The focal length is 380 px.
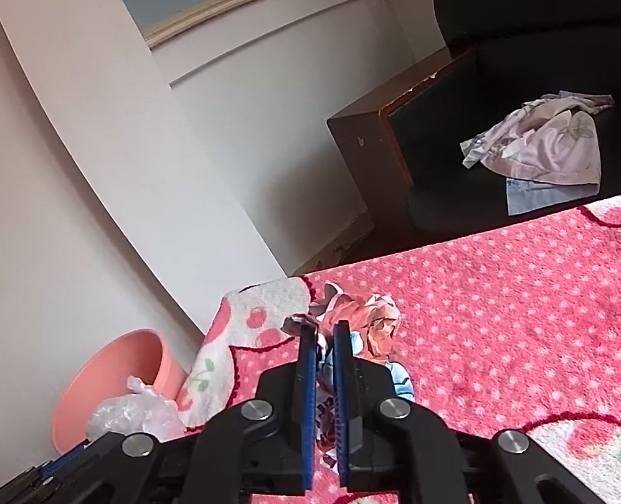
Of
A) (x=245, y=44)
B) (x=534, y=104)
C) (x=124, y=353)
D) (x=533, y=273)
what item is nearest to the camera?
(x=533, y=273)

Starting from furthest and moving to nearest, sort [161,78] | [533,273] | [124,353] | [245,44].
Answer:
[245,44], [161,78], [124,353], [533,273]

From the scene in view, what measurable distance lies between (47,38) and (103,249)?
55.1cm

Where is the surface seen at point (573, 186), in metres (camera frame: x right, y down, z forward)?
(0.455, -0.108, 0.545)

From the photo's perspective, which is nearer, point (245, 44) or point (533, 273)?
point (533, 273)

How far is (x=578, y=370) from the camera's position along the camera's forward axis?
0.22m

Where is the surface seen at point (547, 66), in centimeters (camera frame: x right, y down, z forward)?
(62.6, -48.6, 78.8)

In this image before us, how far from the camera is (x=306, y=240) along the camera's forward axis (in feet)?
4.49

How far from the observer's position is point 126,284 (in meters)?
0.95

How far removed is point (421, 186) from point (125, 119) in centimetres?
68.7

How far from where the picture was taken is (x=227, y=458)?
0.224 feet

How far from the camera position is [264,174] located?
1231mm

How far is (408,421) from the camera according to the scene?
79mm

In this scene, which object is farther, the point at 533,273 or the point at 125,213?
the point at 125,213

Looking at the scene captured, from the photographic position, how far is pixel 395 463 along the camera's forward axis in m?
0.07

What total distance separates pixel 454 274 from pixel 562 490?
320mm

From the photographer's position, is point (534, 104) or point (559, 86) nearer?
point (534, 104)

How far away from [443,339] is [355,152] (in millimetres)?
668

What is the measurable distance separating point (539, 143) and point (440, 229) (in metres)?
0.28

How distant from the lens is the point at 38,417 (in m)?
0.84

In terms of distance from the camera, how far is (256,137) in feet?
3.91

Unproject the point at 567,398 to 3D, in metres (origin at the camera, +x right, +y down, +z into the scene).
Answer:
(0.176, 0.104, 0.208)

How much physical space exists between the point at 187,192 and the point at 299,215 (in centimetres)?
52.4
